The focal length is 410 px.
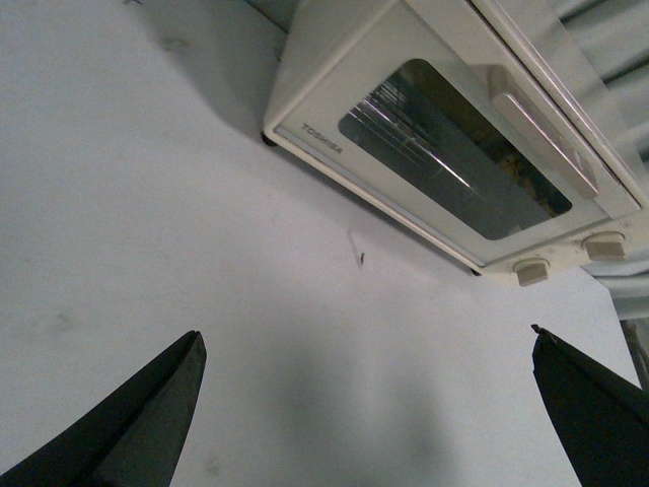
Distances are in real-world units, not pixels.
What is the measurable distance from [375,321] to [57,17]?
0.334 metres

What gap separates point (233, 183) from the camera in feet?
1.046

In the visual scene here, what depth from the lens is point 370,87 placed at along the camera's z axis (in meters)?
0.279

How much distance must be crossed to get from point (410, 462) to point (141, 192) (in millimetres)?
290

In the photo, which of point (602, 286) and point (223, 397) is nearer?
point (223, 397)

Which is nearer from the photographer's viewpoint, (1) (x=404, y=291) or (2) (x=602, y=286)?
(1) (x=404, y=291)

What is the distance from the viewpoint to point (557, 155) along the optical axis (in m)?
0.278

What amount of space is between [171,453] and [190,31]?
373 millimetres

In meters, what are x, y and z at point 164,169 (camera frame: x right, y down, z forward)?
(-0.113, -0.056, 0.286)

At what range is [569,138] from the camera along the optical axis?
0.929 feet

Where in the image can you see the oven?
(446, 133)

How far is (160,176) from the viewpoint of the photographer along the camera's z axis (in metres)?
0.281

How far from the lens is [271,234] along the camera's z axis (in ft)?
1.056

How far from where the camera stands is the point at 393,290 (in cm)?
39.5

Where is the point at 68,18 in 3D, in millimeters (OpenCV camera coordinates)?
(-183, -165, 287)

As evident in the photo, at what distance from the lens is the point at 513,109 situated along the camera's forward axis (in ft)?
0.814

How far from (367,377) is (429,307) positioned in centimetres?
12.6

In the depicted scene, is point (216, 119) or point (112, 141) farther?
point (216, 119)
